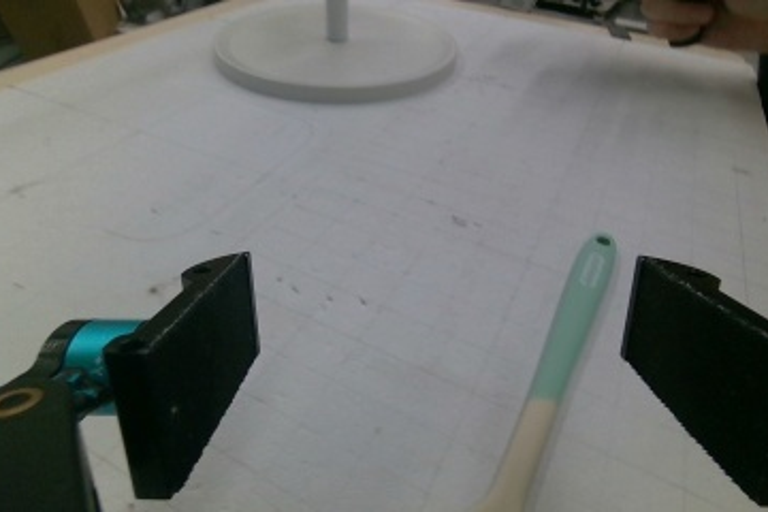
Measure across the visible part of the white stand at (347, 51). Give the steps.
Actual size ≈ 19.6 cm
Opposite edges: (216, 51), (455, 51)
Size in pixels = 455 - 216 = 239 px
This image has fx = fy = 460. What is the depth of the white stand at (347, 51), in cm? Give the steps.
Depth = focal length * actual size / size in pixels = 460 * 19.6 / 239 = 37.7 cm
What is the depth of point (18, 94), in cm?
32.2
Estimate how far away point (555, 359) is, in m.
0.18
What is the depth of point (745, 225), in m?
0.25
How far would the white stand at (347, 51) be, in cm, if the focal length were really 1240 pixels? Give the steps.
Depth = focal length * actual size / size in pixels = 1240 * 19.6 / 239 = 101.7 cm
